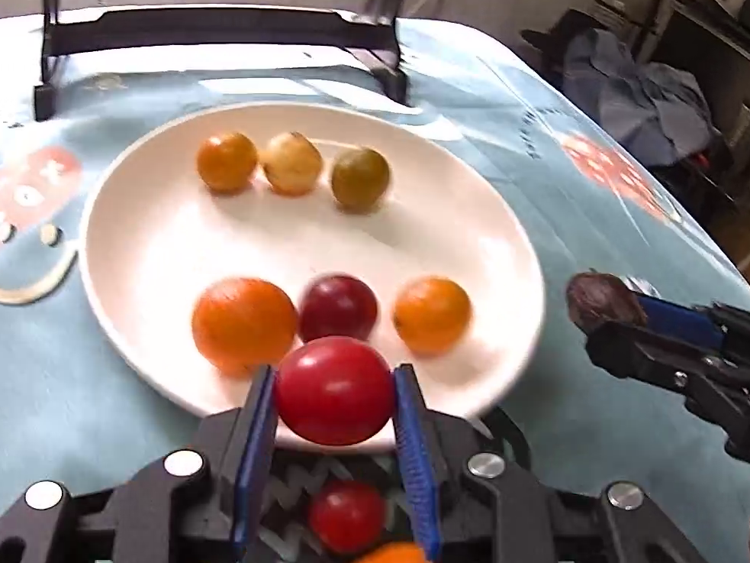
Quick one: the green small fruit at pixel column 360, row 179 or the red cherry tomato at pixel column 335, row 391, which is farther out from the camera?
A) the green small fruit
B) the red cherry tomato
A
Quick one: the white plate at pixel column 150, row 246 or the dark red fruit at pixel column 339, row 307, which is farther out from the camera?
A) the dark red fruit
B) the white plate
B
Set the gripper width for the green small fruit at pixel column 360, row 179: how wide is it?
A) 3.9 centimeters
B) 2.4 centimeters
A
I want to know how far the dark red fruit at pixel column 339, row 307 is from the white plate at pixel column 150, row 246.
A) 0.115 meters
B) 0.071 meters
A
